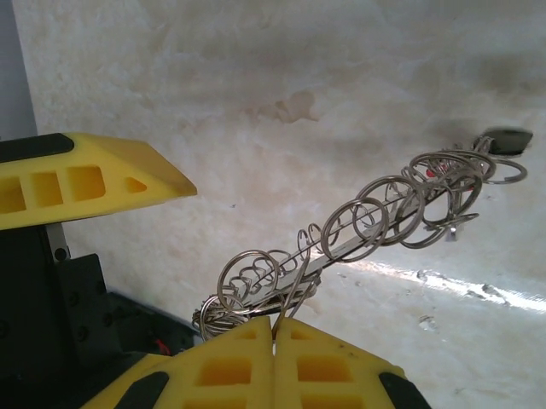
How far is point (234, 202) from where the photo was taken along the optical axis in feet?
1.192

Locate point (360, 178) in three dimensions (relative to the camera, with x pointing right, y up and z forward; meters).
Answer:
(0.073, 0.025, 0.280)

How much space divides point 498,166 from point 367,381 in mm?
222

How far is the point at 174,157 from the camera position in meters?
0.400

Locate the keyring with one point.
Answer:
[375,217]

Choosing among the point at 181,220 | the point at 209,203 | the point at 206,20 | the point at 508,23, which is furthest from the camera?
the point at 181,220

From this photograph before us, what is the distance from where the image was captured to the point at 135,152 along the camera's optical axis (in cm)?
11.0

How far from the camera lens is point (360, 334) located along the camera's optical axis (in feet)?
1.032

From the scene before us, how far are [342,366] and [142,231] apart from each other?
44.6cm

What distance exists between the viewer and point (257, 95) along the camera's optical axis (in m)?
0.317

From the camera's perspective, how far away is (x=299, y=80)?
29.0 centimetres

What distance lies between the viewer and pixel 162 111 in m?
0.393

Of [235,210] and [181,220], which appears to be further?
[181,220]

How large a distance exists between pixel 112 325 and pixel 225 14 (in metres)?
0.288

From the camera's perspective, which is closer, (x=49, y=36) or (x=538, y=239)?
(x=538, y=239)

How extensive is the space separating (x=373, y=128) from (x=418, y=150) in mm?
39

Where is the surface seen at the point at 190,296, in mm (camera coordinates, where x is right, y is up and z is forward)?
(-109, -118, 443)

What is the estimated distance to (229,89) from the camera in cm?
33.3
